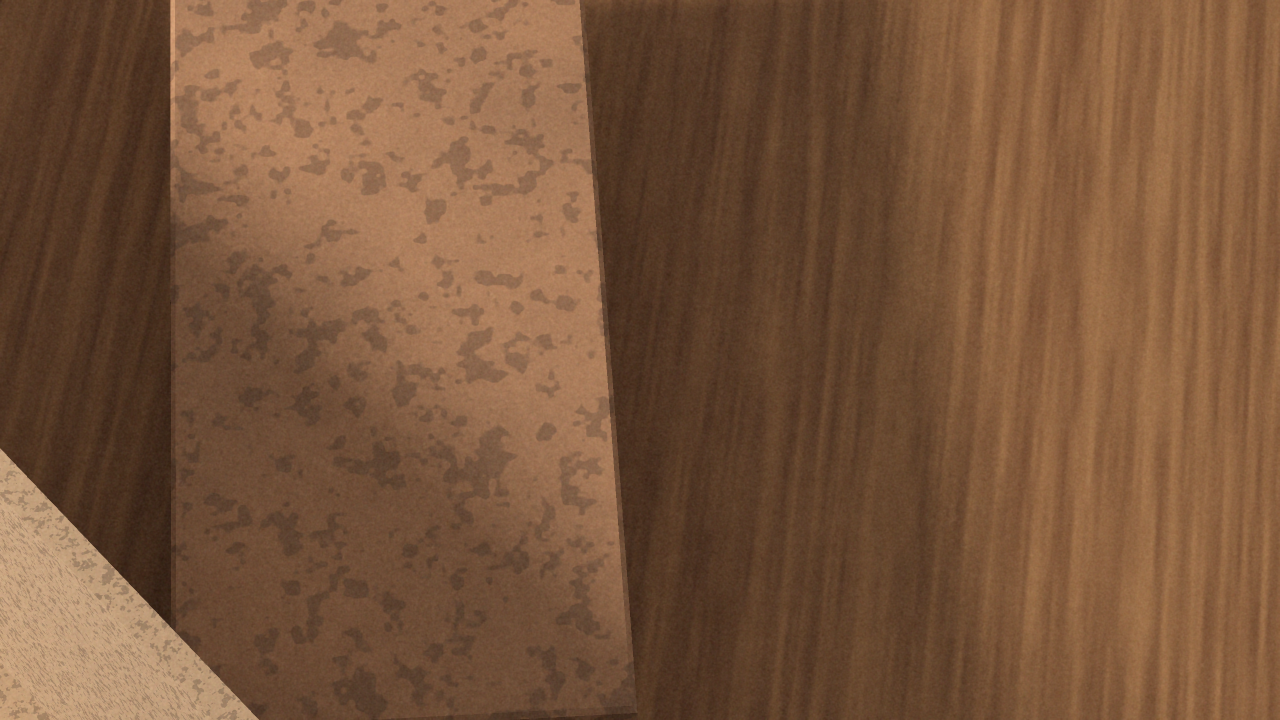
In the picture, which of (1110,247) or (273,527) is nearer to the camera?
(273,527)

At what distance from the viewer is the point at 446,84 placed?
0.587 m

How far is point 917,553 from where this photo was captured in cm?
57.8

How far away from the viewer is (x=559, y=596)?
539mm

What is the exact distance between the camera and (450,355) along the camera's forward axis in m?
0.560

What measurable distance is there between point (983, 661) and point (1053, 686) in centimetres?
1.1

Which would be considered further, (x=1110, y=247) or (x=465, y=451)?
(x=1110, y=247)

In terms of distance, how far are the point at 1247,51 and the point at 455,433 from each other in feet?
0.542

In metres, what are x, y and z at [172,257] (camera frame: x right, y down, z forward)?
(-0.072, -0.016, 0.570)

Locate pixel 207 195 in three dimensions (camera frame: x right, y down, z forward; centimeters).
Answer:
(-6.7, -2.6, 57.5)

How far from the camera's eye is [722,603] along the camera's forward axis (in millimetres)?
573

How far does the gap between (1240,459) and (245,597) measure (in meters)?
0.162

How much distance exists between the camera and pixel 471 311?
0.565m

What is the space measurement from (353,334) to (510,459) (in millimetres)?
33

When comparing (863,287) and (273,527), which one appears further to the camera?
(863,287)

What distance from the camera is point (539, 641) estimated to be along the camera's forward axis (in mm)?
535

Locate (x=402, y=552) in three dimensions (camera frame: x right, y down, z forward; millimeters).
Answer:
(-35, 28, 542)

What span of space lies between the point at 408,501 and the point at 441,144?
6.5 cm

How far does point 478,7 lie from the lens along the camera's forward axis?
59.5cm

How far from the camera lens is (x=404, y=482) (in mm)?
549

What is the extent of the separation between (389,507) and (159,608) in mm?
48
